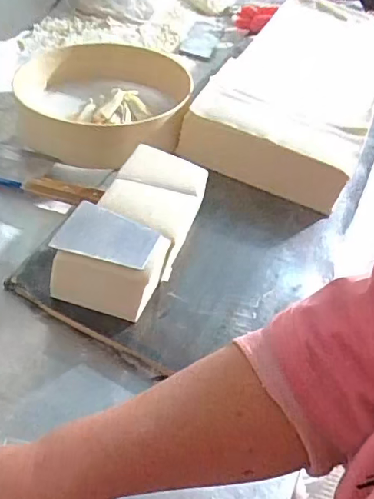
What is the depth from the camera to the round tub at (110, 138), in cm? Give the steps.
Edges: (12, 89), (192, 89)
Physical size across the line of sight ≈ 29.8 cm
Size in the image = 192 - 12 = 180 px
Focal length ≈ 500 px
Distance = focal length · physical size / size in the image = 500 · 29.8 / 180 = 82.8 cm
